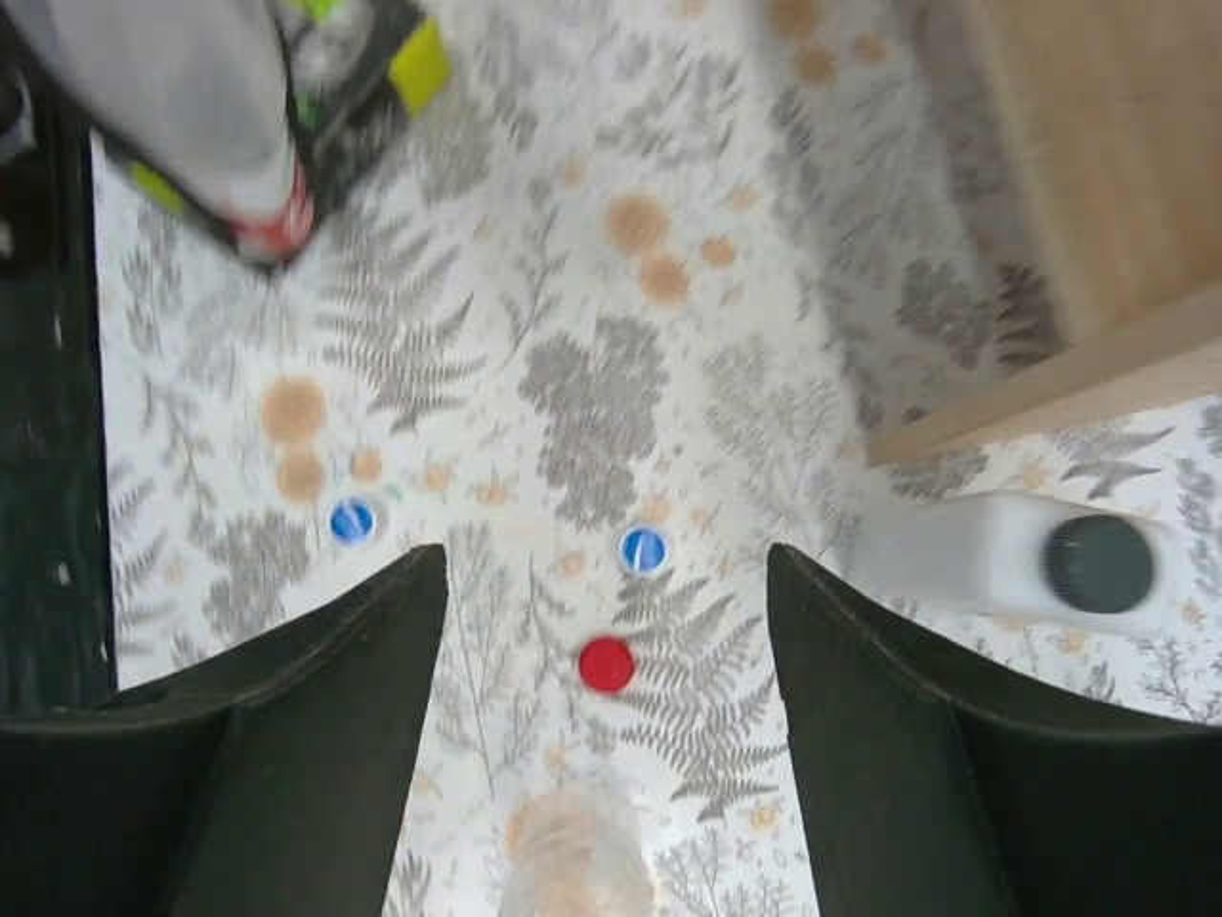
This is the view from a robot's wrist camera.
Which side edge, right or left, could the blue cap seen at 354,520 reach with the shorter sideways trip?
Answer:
Left.
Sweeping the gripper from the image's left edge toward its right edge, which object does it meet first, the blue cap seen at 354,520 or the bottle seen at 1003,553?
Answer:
The blue cap.
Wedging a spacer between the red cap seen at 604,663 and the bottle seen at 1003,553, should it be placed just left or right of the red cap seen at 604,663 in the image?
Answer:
Right.
